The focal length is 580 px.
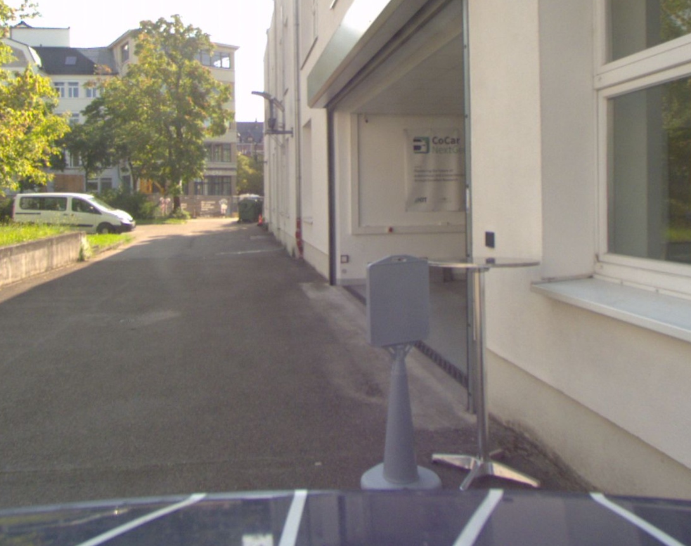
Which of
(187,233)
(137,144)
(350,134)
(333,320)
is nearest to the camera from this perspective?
(333,320)

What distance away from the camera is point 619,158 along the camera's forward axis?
3223 mm

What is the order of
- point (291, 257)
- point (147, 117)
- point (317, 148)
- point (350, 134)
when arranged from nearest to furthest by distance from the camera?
1. point (350, 134)
2. point (317, 148)
3. point (291, 257)
4. point (147, 117)

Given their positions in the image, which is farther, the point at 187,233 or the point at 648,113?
the point at 187,233

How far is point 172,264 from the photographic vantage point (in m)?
15.2

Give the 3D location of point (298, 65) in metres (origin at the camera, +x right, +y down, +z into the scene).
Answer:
(-1.21, -5.28, 14.07)

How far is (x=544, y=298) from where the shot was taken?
3263 mm

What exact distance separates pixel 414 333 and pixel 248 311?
6276 millimetres

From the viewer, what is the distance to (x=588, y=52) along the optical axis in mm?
3139

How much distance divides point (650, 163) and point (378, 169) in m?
7.20

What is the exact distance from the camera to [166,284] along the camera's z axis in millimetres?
11461

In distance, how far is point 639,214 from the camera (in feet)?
10.9

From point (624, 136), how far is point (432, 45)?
2833mm

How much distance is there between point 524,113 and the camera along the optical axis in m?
3.24

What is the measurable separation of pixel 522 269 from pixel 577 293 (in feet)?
1.02

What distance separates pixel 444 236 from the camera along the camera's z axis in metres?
10.6

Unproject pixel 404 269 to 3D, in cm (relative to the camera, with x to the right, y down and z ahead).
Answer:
(100, -9, 1040)

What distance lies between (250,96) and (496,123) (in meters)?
12.0

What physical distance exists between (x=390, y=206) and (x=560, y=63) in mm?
7298

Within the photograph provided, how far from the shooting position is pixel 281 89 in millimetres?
18781

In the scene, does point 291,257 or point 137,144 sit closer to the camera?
point 291,257

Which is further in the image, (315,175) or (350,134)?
(315,175)

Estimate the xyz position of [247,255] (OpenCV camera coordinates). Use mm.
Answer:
(-3008, -571, 17262)
